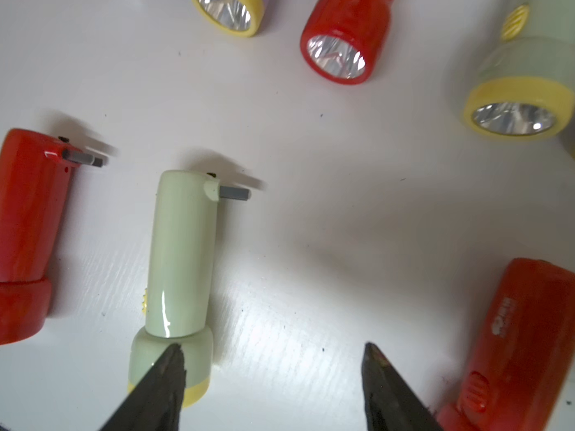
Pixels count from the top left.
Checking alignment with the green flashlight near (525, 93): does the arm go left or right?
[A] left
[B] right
B
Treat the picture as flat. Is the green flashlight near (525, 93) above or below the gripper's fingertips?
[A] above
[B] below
A
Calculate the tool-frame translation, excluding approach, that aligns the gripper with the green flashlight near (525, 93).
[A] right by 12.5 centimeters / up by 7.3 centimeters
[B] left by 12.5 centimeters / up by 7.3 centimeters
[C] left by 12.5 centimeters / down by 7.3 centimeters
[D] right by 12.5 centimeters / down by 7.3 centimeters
A
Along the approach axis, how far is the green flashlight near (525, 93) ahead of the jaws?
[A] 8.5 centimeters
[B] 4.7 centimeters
A
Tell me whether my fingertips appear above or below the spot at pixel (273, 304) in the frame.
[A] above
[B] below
B
